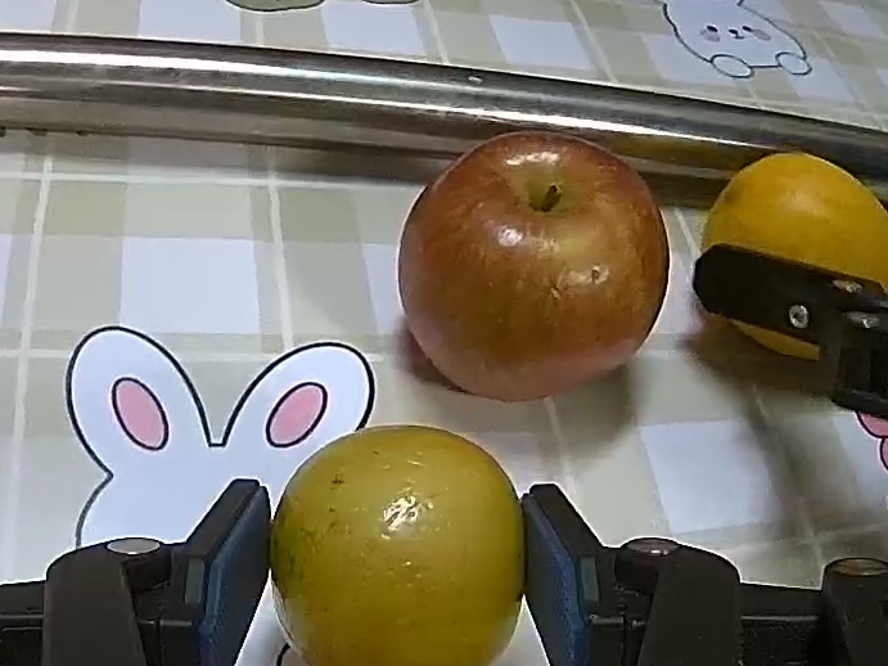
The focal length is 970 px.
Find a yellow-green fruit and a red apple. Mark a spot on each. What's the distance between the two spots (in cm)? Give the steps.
Yellow-green fruit: at (396, 529), depth: about 13.3 cm
Red apple: at (532, 256), depth: about 20.5 cm
Gap in the image plane: about 4.9 cm
Depth gap = 20.5 - 13.3 = 7.2 cm
Distance = sqrt(gap in the image plane^2 + depth gap^2) = sqrt(4.9^2 + 7.2^2) = 8.7 cm
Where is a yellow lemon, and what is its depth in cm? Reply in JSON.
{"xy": [803, 210], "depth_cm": 24.3}
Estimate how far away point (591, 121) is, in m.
0.28
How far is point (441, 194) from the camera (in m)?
0.22
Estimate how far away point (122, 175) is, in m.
0.27
